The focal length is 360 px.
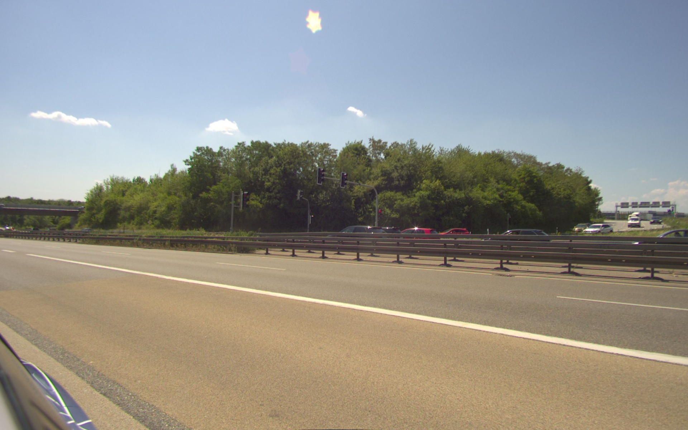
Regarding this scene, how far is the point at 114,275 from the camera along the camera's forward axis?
34.5 feet

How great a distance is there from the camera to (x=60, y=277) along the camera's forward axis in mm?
10187

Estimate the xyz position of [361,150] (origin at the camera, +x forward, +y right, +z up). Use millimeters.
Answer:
(66960, 4209, 11505)

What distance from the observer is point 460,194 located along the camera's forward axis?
184 ft

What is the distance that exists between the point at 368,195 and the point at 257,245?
1523 inches

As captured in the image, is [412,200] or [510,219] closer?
[412,200]

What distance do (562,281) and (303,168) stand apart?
165ft

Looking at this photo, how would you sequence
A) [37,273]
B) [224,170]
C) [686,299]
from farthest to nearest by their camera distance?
1. [224,170]
2. [37,273]
3. [686,299]

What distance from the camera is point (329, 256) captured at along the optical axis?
58.9 ft

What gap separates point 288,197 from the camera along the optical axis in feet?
190

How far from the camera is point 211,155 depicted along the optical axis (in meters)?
67.9

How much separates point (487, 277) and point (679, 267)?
4.85 metres

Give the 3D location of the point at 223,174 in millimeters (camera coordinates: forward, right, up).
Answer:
(67139, -21549, 7156)

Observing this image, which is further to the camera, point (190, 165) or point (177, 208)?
point (190, 165)

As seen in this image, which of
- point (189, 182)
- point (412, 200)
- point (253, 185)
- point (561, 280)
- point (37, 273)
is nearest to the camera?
point (561, 280)

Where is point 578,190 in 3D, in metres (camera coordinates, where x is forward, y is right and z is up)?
(71.15, 47.71, 4.52)

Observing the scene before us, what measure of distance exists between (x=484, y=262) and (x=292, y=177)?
158 feet

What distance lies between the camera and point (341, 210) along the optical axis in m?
54.0

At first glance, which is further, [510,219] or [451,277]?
[510,219]

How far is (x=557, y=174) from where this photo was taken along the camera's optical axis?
76898 mm

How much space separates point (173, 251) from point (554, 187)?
216ft

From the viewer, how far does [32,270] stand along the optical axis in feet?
40.5

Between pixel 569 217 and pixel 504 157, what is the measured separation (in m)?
17.0
